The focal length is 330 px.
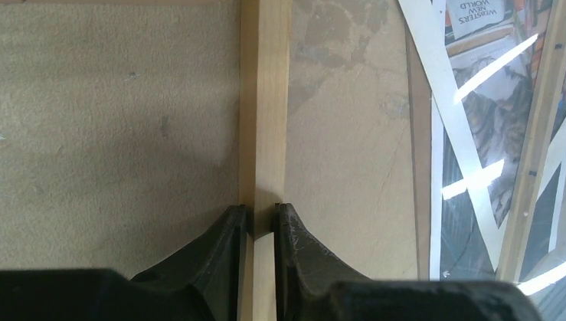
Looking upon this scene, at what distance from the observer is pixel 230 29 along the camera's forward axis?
0.133 meters

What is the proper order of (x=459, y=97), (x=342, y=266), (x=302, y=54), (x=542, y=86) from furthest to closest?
(x=542, y=86)
(x=459, y=97)
(x=302, y=54)
(x=342, y=266)

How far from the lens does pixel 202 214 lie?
5.69 inches

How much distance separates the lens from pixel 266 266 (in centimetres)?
15.4

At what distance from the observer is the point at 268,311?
6.33 inches

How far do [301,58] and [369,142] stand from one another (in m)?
0.070

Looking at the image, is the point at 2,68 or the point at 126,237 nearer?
the point at 2,68

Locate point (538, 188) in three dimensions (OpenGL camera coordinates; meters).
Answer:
(0.274, -0.030, -0.352)

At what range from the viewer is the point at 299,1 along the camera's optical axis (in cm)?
15.0

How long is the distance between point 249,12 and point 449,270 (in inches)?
11.00

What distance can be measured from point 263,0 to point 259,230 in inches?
3.78

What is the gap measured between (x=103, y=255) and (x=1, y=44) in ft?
0.255

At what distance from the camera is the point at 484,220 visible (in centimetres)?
31.5

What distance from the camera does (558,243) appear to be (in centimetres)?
49.1

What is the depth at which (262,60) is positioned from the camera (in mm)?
132

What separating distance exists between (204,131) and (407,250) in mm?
187

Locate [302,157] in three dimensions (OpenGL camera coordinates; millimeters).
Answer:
(10, 2, -171)

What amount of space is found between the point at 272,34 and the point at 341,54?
52 mm

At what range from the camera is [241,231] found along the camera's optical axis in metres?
0.116

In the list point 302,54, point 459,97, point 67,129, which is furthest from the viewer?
point 459,97

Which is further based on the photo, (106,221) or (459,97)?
(459,97)

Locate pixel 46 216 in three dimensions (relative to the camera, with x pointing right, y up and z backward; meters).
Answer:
(-0.081, -0.019, -0.111)

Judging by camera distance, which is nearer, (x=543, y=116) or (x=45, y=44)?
(x=45, y=44)
